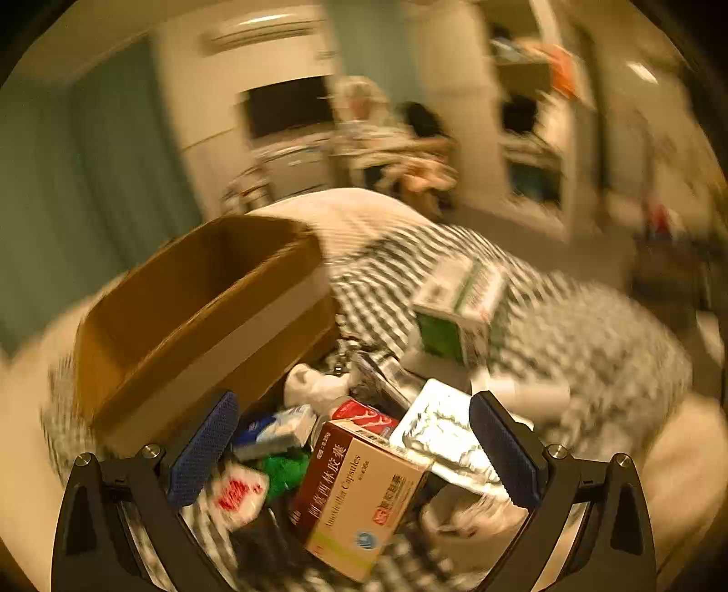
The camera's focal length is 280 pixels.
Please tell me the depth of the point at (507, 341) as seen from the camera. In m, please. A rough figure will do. 0.27
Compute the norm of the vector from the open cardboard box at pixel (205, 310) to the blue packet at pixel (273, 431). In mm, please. 120
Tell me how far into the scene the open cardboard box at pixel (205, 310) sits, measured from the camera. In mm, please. 190
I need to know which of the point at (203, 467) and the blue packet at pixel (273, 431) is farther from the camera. blue packet at pixel (273, 431)
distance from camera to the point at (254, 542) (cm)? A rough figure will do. 17
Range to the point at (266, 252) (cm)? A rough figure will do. 33
